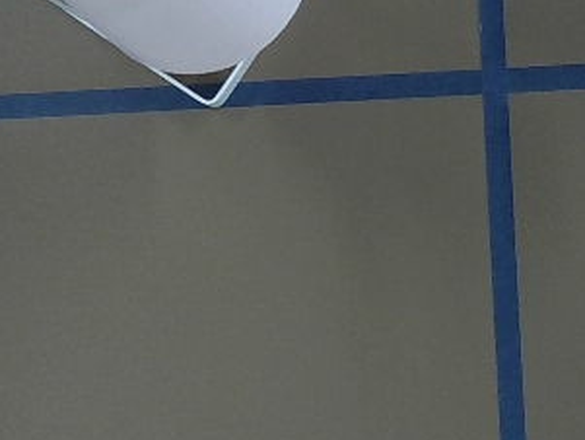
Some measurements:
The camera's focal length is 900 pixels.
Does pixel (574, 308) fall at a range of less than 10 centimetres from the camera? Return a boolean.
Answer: False
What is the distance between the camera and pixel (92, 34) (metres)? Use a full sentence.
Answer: Seen from the camera, pixel (92, 34) lies at a depth of 0.364 metres.
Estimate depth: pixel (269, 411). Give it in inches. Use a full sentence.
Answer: The distance between the lens and pixel (269, 411) is 14.3 inches.
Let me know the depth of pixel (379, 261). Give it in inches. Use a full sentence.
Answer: Pixel (379, 261) is at a depth of 14.0 inches.
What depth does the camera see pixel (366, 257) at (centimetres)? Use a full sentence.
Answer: Pixel (366, 257) lies at roughly 35.7 centimetres from the camera.
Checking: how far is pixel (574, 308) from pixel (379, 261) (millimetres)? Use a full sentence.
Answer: The actual distance between pixel (574, 308) and pixel (379, 261) is close to 77 millimetres.
